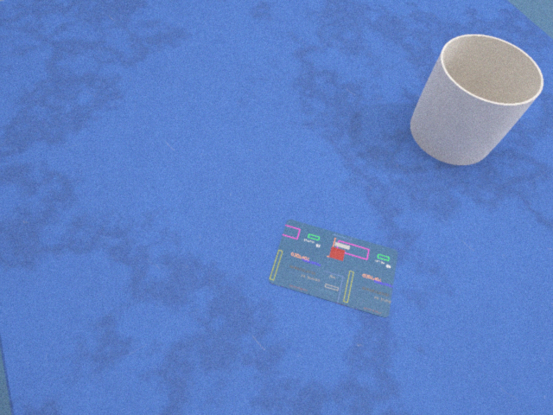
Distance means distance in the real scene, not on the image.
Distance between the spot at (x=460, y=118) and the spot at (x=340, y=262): 14 cm
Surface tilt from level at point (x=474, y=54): 90°
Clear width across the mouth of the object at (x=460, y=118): 8 cm
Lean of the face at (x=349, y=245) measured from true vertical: 90°
